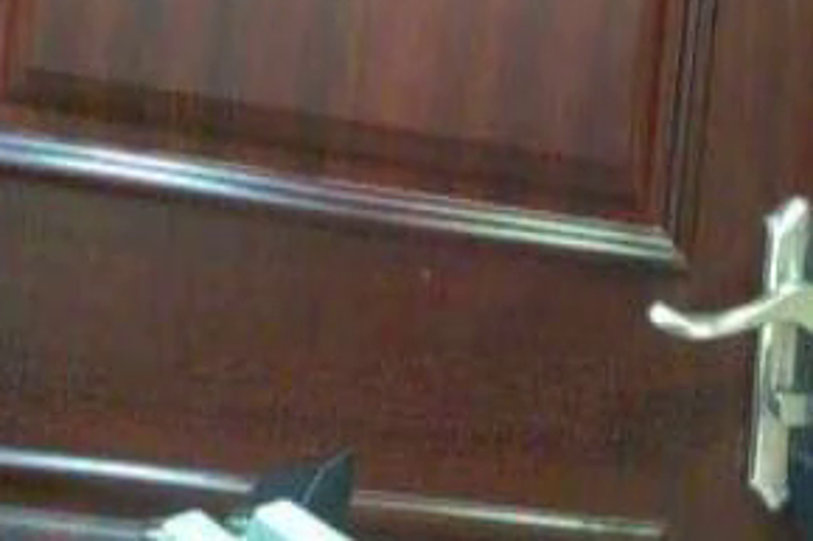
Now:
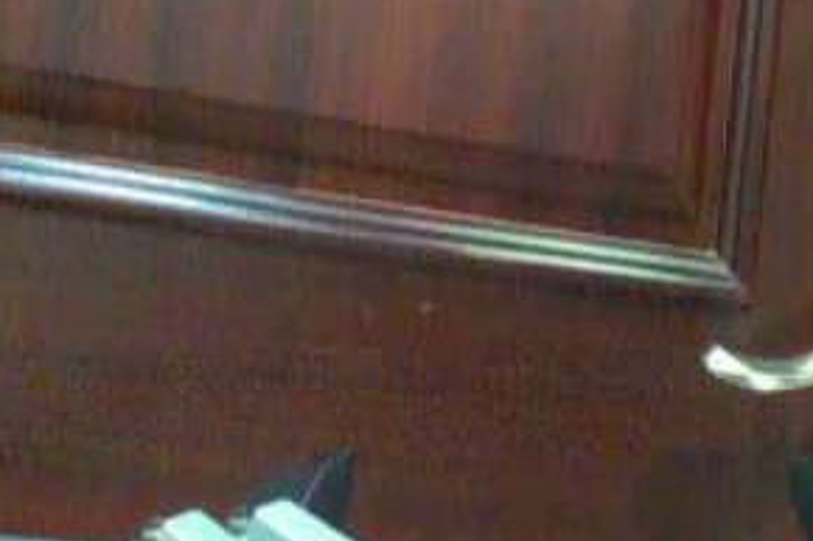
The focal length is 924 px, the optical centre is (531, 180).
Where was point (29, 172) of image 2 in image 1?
[106, 164]
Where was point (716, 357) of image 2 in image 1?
[660, 313]
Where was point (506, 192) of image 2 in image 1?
[491, 179]
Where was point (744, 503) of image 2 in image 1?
[686, 432]
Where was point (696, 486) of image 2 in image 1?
[647, 419]
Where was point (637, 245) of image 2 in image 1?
[596, 223]
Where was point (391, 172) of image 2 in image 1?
[397, 164]
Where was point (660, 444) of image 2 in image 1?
[617, 384]
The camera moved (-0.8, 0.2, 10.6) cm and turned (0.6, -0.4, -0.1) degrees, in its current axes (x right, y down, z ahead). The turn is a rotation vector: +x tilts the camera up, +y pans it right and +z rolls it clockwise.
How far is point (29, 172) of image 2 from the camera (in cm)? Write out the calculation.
Match in image 1: (106, 164)
Lens distortion: small
Corrected for the turn = (106, 164) rotated by (-0.6, 0.4, 0.1) degrees = (114, 173)
Shift in x = 114 - 29 = 85 px
Pixels from centre = 114 - 531 = -417 px
Depth = (focal length * move right - pixels from centre * move ahead) / shift = (924 * (-0.8) - (-417) * 10.6) / 85 = (-739.2 - (-4420.2)) / 85 = 3681 / 85 = 43.3 cm
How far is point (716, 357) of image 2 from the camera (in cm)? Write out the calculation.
Match in image 1: (660, 313)
Lens distortion: small, but non-square pixels can throw off triangulation
Depth by eye ≈ 42.9 cm
